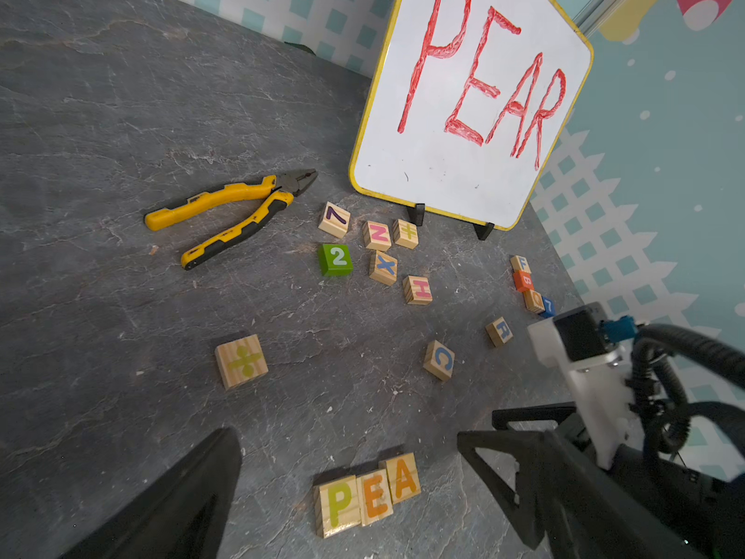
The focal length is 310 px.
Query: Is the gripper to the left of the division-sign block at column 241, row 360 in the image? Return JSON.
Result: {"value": false}
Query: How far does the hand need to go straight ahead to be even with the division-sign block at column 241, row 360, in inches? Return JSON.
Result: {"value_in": 4.7}
